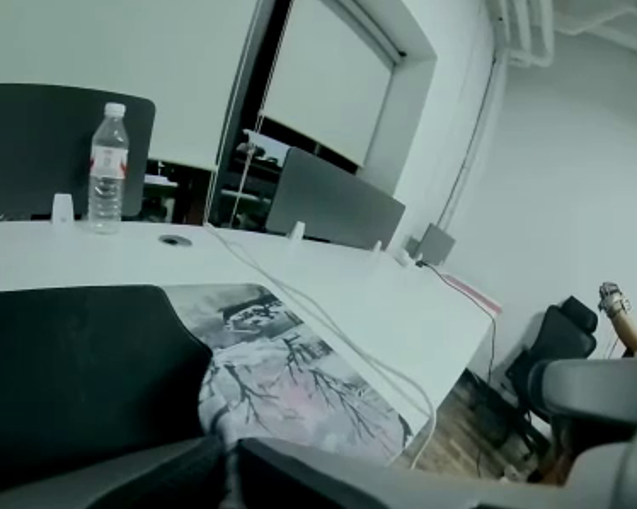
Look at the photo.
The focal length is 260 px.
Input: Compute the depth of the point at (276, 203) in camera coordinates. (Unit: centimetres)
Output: 73.2
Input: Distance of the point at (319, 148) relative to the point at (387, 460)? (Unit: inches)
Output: 46.5
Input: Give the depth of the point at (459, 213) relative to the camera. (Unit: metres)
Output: 2.347
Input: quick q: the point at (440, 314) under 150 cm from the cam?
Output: yep
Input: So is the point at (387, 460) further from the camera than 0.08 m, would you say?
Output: yep
